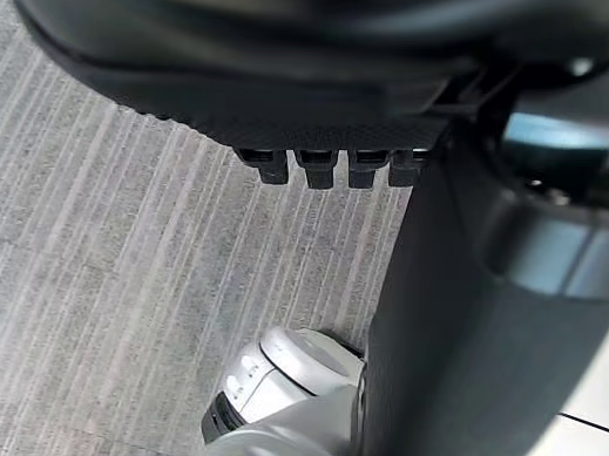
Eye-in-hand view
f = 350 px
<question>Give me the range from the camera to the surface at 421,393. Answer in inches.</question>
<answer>2.3 in</answer>
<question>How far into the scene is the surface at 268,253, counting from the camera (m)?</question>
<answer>0.584 m</answer>
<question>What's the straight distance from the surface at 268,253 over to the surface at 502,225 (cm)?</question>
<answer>55.0 cm</answer>
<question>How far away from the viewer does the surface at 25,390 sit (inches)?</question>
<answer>20.5 in</answer>
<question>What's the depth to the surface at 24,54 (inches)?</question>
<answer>24.5 in</answer>
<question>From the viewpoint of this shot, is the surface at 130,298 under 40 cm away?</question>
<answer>No</answer>
